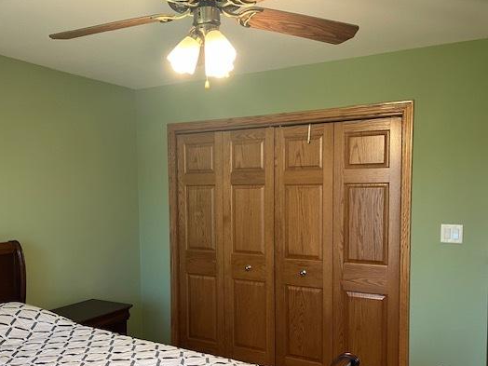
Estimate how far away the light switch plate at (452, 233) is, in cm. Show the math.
Edge pixels: (440, 233), (463, 233)
Real size: about 14.0 cm
Size in the image = 463 - 440 = 23 px
Focal length: about 480 px
Depth = focal length * real size / size in the image = 480 * 14.0 / 23 = 292.2 cm
